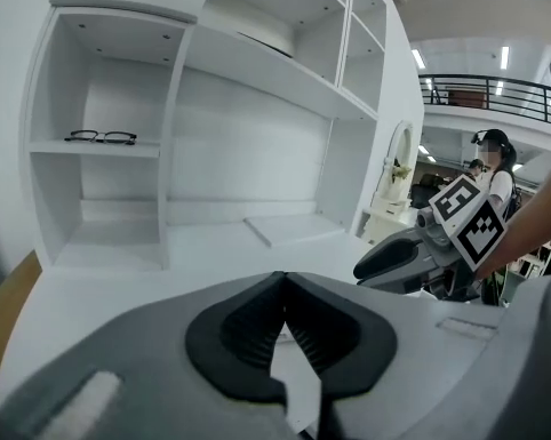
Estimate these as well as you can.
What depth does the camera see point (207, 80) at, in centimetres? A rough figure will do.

approx. 42cm

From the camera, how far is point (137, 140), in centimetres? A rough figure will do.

approx. 40cm

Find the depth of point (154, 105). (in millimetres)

approx. 377mm

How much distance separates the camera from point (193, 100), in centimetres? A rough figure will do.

approx. 43cm

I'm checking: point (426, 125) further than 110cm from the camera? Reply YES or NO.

YES

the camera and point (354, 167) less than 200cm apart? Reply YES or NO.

YES

